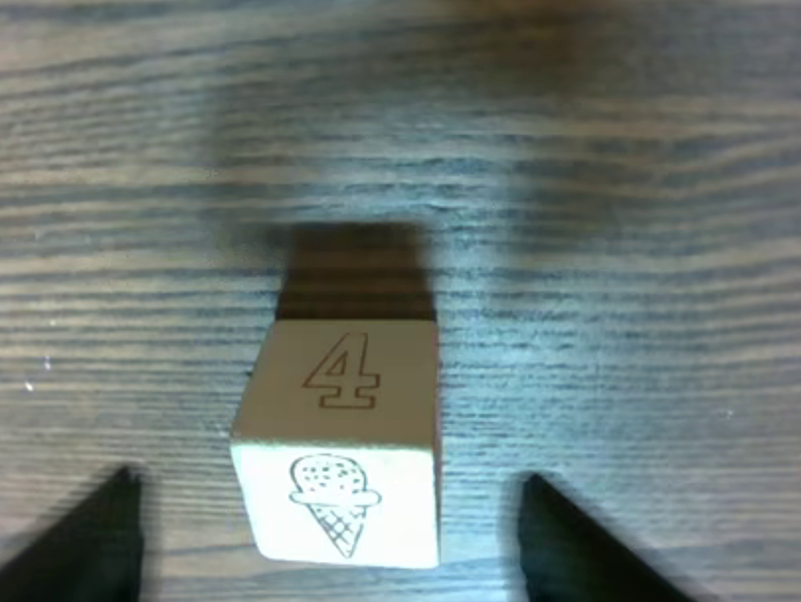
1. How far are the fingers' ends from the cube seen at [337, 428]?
About 0.5 inches.
